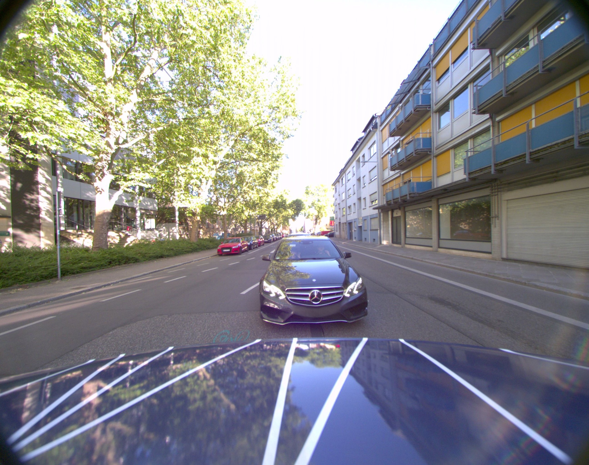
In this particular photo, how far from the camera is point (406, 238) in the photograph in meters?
16.8

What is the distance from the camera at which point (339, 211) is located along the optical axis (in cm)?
4398

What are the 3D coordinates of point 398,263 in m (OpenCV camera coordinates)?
(5.44, 1.49, 10.94)

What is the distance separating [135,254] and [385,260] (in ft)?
47.1

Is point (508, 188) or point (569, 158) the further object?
point (508, 188)

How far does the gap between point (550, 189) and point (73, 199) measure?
33.0 meters

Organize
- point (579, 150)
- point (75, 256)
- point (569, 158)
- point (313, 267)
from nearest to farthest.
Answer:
point (313, 267), point (579, 150), point (569, 158), point (75, 256)

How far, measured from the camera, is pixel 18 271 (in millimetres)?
6748

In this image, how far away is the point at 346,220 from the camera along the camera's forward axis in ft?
123

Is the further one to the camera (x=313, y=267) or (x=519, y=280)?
(x=519, y=280)

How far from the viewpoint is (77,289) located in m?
6.99

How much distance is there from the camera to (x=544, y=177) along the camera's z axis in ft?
23.7

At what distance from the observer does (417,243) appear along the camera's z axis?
15.2m

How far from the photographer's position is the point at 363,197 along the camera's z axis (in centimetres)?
2694

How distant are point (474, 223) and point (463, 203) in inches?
320

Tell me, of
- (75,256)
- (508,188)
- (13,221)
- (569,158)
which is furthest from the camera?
(13,221)

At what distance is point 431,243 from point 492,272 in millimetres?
6362

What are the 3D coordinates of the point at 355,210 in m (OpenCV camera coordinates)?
(9.21, -3.77, 31.92)

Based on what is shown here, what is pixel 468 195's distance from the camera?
10.5m

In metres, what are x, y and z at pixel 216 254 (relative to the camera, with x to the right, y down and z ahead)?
(-6.58, 1.68, 17.26)

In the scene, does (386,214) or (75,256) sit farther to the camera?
(386,214)

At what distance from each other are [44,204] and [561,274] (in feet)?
86.8

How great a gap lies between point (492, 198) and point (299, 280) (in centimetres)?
1044
